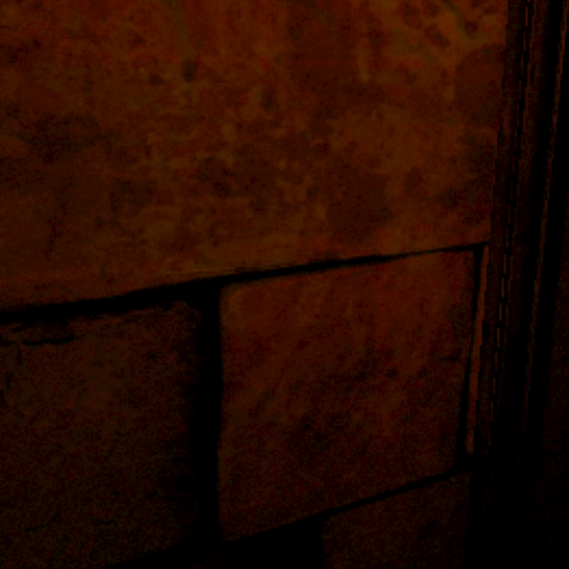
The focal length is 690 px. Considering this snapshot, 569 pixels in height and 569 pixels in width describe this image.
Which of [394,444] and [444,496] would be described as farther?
[444,496]

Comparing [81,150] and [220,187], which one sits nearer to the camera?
[81,150]

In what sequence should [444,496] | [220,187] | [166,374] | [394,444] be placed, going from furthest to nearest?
[444,496] → [394,444] → [166,374] → [220,187]

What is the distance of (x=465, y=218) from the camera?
68.1 inches

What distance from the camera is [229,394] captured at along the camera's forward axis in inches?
66.2

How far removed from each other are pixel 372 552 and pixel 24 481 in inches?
37.9

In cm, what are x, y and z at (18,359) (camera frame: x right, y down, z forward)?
(-51, 13, 148)

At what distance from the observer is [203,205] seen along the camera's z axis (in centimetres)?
148

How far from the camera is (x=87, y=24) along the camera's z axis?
128 cm

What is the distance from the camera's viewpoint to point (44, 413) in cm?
154

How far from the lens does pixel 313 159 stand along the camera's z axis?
1.53m

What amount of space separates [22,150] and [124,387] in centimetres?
55

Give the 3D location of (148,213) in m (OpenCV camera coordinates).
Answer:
(-0.27, -0.15, 1.45)

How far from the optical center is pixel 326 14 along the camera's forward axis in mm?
1409

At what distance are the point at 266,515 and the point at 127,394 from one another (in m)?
0.52

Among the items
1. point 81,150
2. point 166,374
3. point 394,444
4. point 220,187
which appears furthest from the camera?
point 394,444

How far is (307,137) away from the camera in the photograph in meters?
1.50

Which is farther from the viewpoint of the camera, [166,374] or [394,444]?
[394,444]

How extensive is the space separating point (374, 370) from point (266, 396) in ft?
0.95

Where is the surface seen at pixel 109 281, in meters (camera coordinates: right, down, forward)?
(-0.35, -0.02, 1.48)

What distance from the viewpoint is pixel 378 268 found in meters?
1.69

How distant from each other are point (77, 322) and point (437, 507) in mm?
1180

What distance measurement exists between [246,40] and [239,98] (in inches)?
4.7
